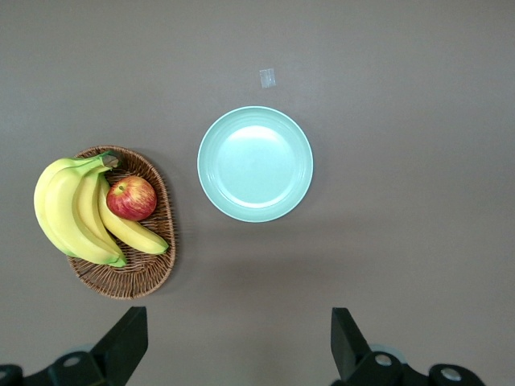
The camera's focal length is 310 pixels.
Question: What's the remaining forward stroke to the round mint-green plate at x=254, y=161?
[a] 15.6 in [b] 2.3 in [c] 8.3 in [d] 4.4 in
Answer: a

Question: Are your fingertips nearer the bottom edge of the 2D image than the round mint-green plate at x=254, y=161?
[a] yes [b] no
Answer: a

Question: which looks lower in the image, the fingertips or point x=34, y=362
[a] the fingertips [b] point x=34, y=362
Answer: b

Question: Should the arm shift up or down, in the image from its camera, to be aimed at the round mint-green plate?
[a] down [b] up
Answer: b

